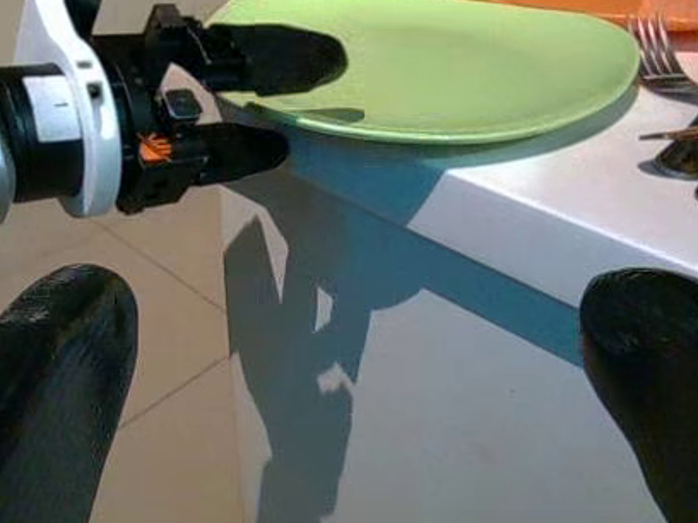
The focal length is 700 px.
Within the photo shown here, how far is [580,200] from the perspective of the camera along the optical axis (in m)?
0.247

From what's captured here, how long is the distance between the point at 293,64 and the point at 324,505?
0.340m

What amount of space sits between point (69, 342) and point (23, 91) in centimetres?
16.9

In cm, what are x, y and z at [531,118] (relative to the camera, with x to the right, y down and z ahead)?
(7.1, -5.7, 27.7)

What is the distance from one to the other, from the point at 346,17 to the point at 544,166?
200 millimetres

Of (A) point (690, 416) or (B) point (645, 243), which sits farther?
(B) point (645, 243)

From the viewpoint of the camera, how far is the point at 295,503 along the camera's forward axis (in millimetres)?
520

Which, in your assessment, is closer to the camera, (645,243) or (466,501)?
(645,243)

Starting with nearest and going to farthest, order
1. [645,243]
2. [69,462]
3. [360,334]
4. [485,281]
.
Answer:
[69,462] < [645,243] < [485,281] < [360,334]

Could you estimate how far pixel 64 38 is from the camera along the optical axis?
22.5 cm

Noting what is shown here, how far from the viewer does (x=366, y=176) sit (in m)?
0.290

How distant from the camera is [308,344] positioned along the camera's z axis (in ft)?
1.350

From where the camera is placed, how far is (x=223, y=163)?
26.0 centimetres

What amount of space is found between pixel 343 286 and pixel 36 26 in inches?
7.61

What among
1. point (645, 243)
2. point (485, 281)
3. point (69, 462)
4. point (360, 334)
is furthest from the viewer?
point (360, 334)

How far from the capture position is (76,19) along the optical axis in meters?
0.242

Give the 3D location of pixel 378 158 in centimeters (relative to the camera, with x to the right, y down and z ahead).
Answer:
(1.1, -4.2, 28.0)

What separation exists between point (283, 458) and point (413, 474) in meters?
0.138

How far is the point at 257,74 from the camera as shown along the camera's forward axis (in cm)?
23.8

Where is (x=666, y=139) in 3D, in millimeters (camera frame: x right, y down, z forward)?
(127, -49, 285)

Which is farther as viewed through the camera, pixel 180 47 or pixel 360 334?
pixel 360 334

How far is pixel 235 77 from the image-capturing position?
235 millimetres

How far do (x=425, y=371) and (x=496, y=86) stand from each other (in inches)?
5.63
